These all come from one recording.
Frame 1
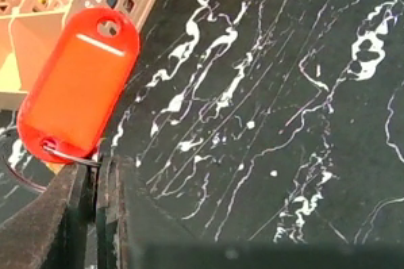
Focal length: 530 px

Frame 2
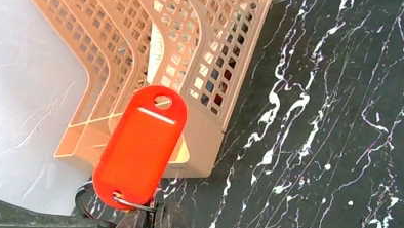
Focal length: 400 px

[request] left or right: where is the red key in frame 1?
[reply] left
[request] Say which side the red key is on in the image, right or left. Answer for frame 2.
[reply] left
